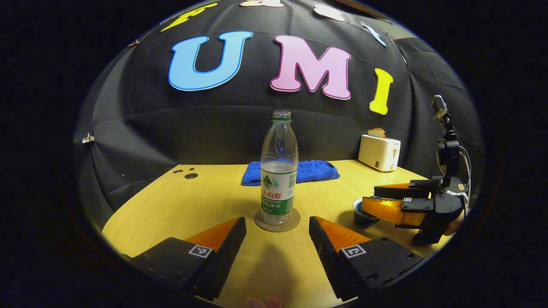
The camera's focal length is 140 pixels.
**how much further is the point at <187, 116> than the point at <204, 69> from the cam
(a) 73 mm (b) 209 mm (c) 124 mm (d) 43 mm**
(a)

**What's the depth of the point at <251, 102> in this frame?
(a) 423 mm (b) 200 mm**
(a)

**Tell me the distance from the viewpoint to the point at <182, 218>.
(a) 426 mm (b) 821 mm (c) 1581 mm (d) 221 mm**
(d)

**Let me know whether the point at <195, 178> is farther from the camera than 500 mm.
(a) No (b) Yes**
(a)

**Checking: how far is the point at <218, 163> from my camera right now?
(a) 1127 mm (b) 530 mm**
(b)

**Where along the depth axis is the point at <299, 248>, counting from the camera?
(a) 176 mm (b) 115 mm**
(a)

